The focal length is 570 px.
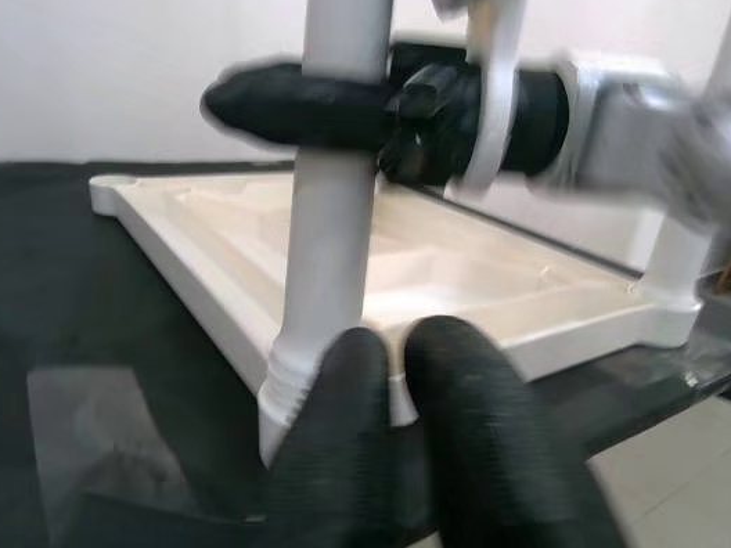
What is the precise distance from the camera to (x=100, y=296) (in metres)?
0.370

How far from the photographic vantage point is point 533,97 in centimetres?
21.5

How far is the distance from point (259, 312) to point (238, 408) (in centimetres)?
5.1

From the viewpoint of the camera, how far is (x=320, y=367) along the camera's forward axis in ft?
0.294

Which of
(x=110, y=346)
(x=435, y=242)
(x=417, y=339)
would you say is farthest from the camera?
(x=435, y=242)

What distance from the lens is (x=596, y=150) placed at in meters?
0.225

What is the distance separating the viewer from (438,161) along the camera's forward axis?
20.5 cm

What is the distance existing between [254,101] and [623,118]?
14.0 centimetres

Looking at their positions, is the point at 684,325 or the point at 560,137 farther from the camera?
the point at 684,325

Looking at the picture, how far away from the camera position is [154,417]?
266 mm

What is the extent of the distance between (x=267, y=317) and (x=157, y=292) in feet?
0.432

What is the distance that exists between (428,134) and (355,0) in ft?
0.165

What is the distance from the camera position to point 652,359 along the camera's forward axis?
0.386 meters

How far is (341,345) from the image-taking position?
3.74 inches

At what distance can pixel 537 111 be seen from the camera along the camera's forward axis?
0.216 meters

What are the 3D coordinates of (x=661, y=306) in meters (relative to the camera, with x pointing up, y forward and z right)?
(-0.023, 0.389, 0.204)

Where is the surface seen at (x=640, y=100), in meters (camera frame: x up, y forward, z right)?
(0.066, 0.216, 0.105)

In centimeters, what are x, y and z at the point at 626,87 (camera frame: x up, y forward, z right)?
(7.2, 21.8, 10.1)

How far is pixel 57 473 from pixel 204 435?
0.061 m

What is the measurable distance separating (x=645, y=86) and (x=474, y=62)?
2.73 inches

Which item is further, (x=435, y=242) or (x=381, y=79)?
(x=435, y=242)

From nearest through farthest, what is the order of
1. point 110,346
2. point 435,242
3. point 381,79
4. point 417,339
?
point 417,339 → point 381,79 → point 110,346 → point 435,242

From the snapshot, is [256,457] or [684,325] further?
[684,325]
